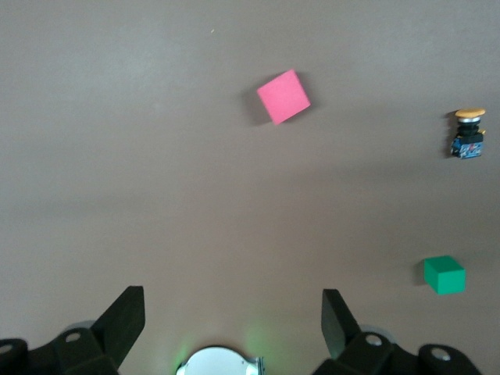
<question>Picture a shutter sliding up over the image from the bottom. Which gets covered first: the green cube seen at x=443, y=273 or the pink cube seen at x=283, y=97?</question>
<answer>the green cube</answer>
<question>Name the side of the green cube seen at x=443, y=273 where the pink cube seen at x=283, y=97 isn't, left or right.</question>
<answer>right</answer>
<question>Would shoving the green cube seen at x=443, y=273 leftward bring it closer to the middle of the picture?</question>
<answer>yes</answer>
